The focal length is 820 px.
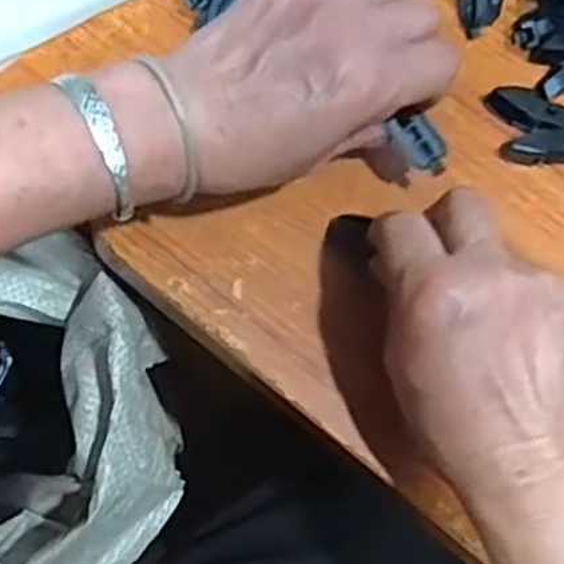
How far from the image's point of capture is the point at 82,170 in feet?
0.983

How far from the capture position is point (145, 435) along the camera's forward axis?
43.0 cm

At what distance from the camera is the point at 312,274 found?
0.406m

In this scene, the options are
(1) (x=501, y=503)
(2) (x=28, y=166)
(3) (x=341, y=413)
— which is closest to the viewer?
(2) (x=28, y=166)

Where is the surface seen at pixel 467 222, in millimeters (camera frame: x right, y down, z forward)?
(72, -24, 345)

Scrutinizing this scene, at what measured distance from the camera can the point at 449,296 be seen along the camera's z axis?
0.317 m

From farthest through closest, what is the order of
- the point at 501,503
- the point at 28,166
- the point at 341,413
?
the point at 341,413, the point at 501,503, the point at 28,166

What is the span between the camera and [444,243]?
0.339 metres

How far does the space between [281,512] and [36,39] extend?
0.316m

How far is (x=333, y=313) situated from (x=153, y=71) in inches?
5.97

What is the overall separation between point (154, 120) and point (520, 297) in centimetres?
15.4

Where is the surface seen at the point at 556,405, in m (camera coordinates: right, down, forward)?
(0.101, 0.047, 0.328)

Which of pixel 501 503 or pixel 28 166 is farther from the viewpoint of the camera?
pixel 501 503

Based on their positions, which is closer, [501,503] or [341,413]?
[501,503]

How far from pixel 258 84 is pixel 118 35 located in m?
0.136

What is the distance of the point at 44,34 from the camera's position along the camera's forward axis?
415mm

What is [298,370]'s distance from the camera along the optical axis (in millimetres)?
395

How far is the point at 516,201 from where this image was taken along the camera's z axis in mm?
435

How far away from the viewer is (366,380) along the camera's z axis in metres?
0.402

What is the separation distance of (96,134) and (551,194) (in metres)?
0.247

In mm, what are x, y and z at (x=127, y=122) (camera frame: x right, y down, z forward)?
(-60, -62, 309)

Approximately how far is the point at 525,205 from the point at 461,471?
164 millimetres
